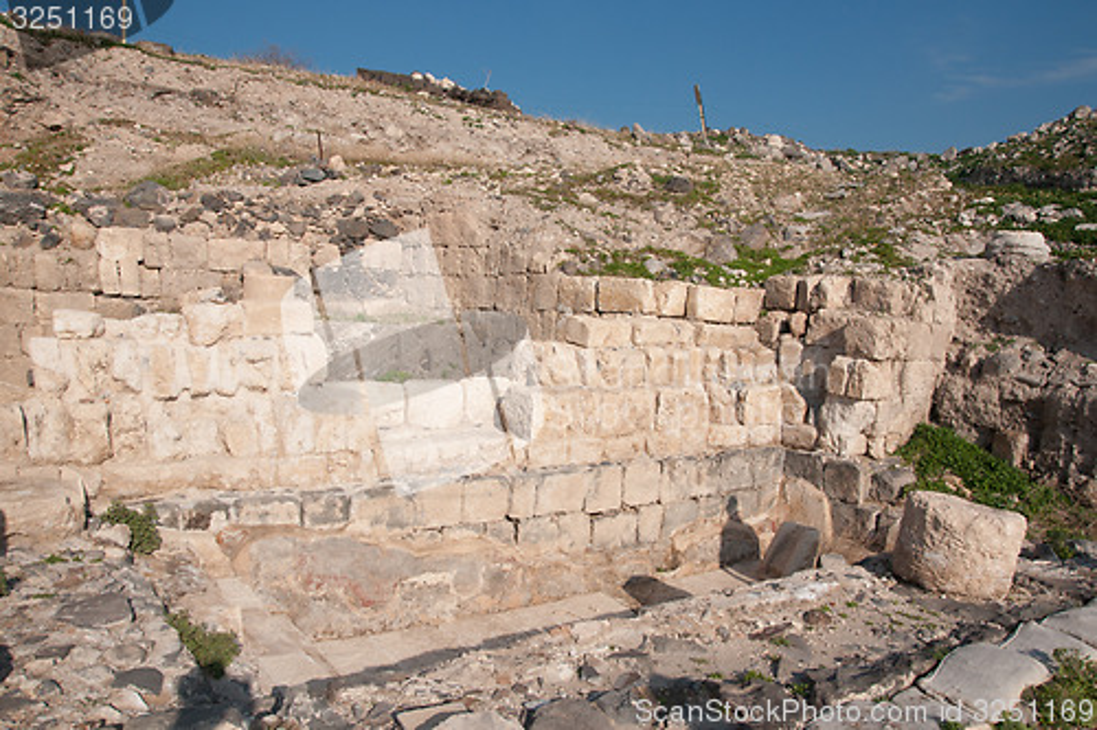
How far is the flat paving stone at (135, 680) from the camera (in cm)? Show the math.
Edges: (114, 674), (163, 683)
Actual size ≈ 23.5 cm
Size in pixels = √((163 − 114)² + (683 − 674)²) = 50 px
Focal length ≈ 700 px
Distance = focal length × actual size / size in pixels = 700 × 23.5 / 50 = 329.0 cm
